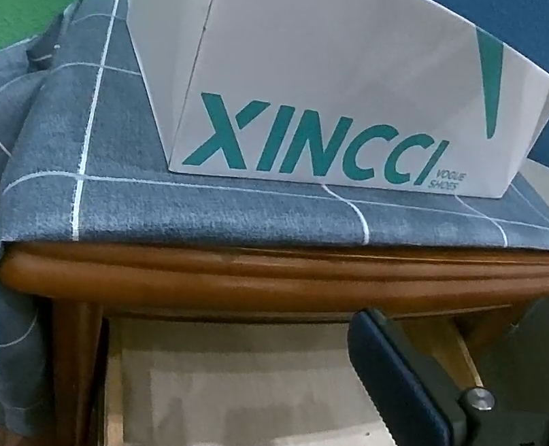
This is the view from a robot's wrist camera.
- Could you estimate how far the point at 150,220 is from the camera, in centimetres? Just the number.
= 14.9
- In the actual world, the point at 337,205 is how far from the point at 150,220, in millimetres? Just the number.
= 90
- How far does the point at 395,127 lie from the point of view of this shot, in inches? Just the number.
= 8.4
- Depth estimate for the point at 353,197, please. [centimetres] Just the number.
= 22.0
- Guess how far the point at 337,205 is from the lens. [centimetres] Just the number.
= 19.8
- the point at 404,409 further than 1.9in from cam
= yep
